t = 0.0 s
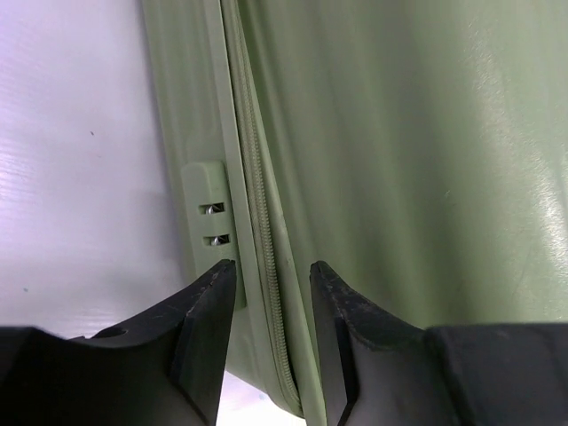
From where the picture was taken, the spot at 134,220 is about 0.252 m away.
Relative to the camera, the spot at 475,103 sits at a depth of 0.150 m.
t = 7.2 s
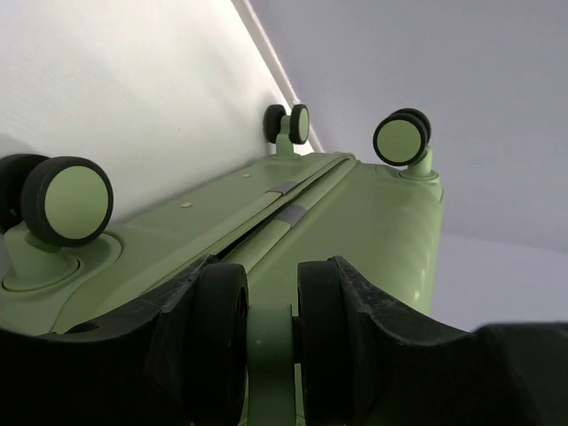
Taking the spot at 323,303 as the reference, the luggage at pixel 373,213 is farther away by 0.183 m.
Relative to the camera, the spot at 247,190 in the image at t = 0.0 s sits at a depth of 0.162 m.
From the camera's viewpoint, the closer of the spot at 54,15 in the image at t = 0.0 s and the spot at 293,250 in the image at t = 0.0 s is the spot at 293,250 in the image at t = 0.0 s.
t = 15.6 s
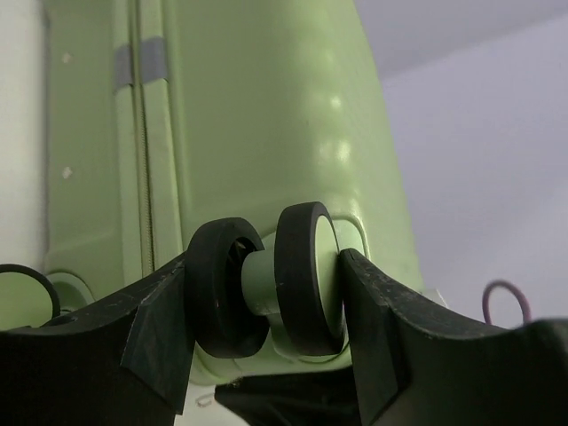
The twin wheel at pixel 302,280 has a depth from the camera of 0.114 m.
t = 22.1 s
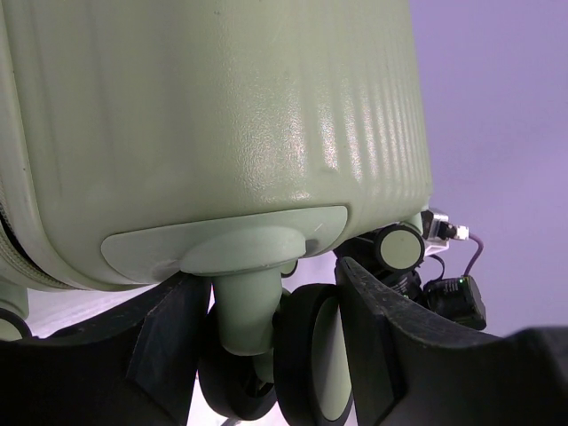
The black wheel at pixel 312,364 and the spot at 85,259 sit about 0.088 m from each other.
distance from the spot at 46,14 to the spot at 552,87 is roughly 0.794 m
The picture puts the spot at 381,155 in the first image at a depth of 0.161 m.
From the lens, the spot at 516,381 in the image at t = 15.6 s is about 0.043 m away.
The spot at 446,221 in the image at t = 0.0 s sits 0.156 m from the camera.
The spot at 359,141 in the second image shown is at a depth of 0.651 m.
